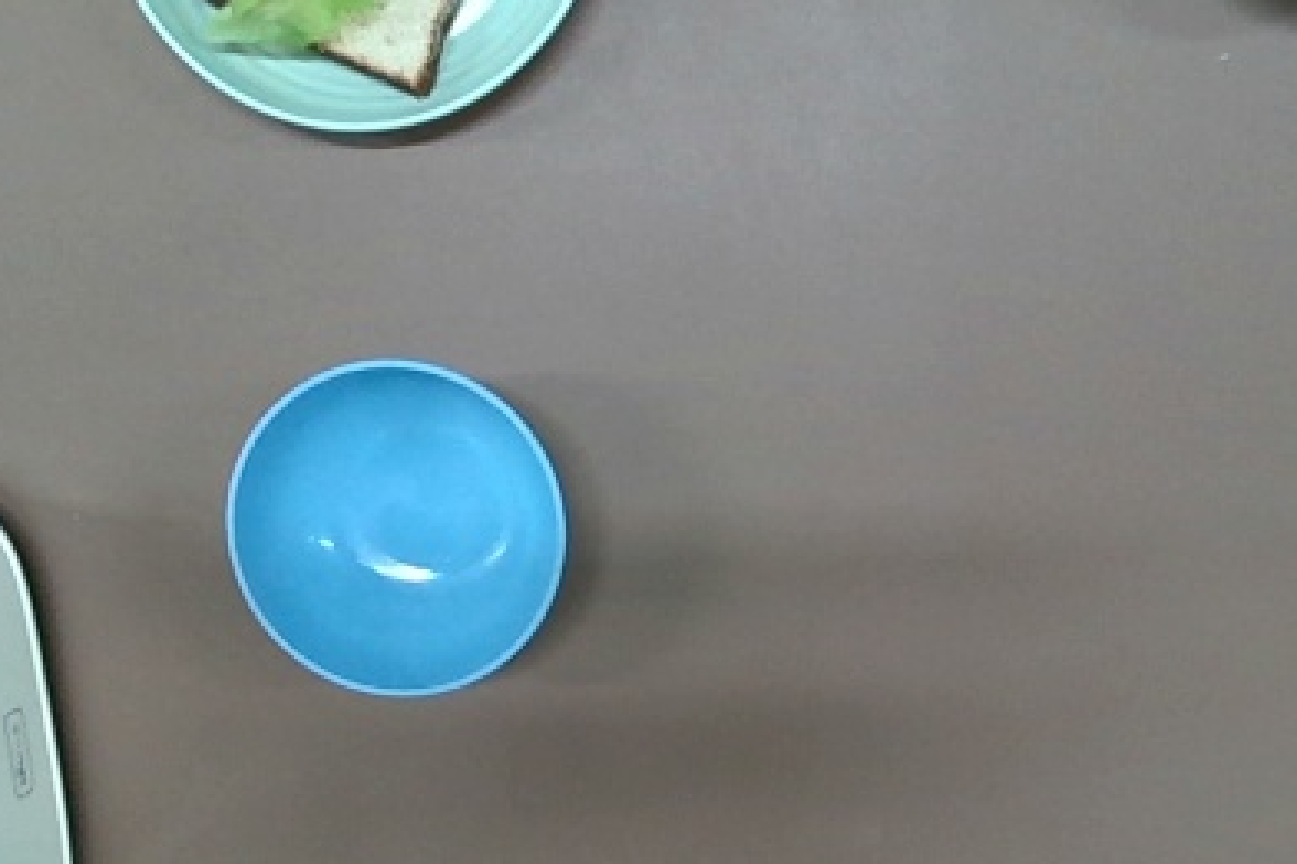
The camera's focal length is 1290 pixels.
- width of the blue bowl @ (392, 494) (m)?
- ~0.134 m.
- How far does the camera sit from the blue bowl @ (392, 494) (m)?
- ~0.543 m.
